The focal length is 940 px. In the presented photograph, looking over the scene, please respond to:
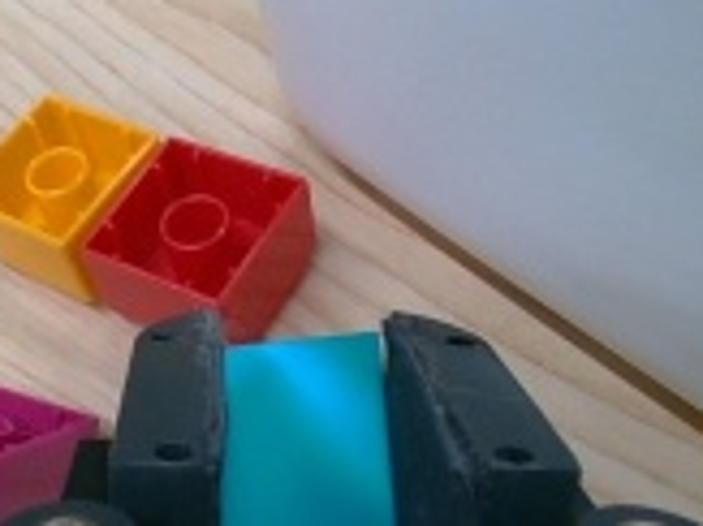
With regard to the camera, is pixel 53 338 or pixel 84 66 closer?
pixel 53 338

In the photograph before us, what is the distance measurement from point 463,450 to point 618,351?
0.09 meters

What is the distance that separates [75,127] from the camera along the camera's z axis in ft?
0.63

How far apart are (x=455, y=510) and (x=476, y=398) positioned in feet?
0.04

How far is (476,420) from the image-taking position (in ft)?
0.27

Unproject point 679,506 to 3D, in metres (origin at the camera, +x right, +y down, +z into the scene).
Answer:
(0.051, 0.039, 0.153)

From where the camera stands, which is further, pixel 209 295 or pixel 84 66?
pixel 84 66

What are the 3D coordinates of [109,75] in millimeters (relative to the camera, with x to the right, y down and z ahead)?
(-61, -46, 233)

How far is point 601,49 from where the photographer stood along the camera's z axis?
0.392 feet

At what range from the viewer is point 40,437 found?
0.489 feet

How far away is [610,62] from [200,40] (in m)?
0.14

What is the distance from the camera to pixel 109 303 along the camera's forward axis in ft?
0.59

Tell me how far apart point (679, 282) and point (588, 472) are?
39 mm

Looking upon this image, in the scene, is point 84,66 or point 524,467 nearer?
point 524,467

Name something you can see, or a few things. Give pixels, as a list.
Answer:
- teal block [304,472]

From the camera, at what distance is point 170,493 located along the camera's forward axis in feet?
0.24

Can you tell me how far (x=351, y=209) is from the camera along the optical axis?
0.20 metres

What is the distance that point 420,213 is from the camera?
178mm
